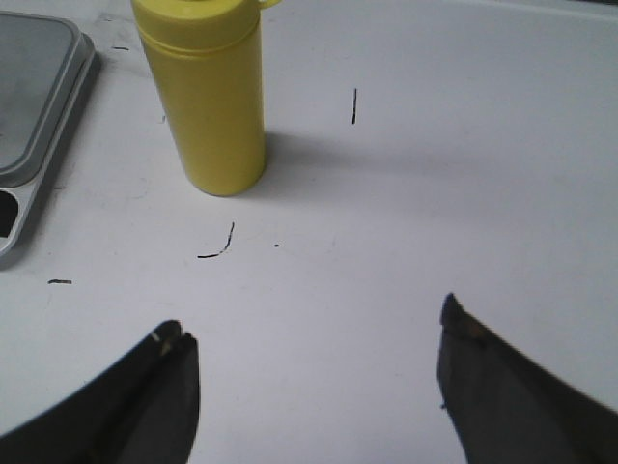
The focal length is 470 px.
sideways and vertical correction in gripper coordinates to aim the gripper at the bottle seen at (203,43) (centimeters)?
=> left: 5.3 centimetres / up: 7.0 centimetres
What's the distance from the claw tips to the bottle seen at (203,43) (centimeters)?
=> 16.9 centimetres
